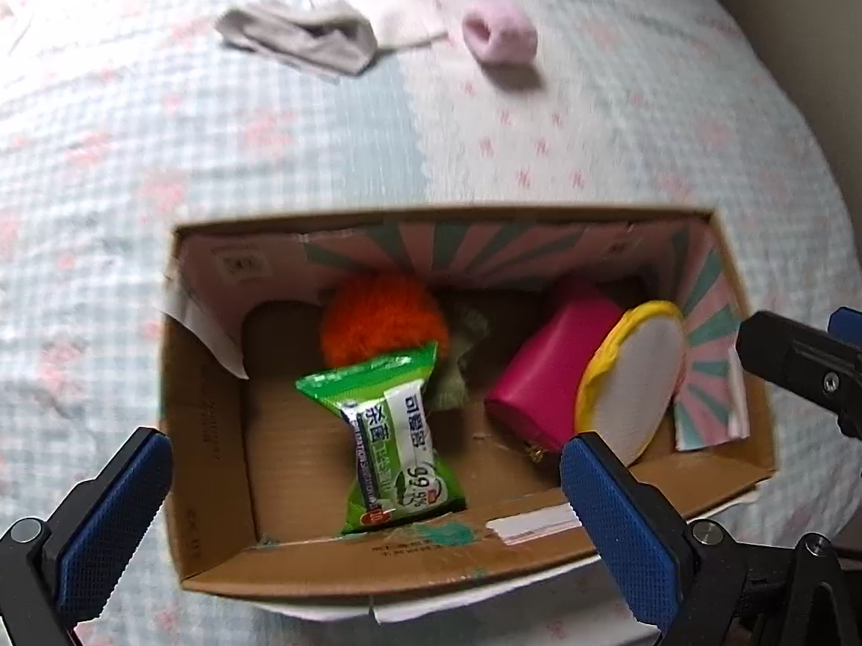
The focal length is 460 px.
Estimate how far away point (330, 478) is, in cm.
26.6
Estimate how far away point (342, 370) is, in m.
0.242
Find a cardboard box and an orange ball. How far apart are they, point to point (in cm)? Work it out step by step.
Cardboard box: at (262, 481), depth ≈ 26.2 cm
Orange ball: at (375, 315), depth ≈ 24.2 cm
Gap in the image plane ≈ 12.3 cm
Depth gap = 26.2 - 24.2 = 2.0 cm
Distance = sqrt(gap in the image plane^2 + depth gap^2) = sqrt(12.3^2 + 2.0^2) = 12.5 cm
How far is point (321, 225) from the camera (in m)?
0.221
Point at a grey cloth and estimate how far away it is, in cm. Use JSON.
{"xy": [329, 41], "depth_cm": 36.4}
